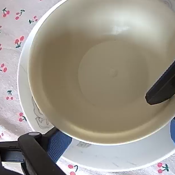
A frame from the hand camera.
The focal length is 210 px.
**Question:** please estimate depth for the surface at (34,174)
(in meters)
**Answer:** Around 0.072m.

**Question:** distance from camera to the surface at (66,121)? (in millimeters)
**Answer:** 128mm.

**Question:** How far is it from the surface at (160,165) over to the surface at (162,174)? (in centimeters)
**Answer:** It's about 0.9cm.

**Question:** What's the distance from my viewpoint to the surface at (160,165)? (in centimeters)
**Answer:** Depth: 16.5cm.

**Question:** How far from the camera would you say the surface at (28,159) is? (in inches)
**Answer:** Looks like 3.2in.

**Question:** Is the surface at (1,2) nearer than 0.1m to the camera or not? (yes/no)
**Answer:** No.

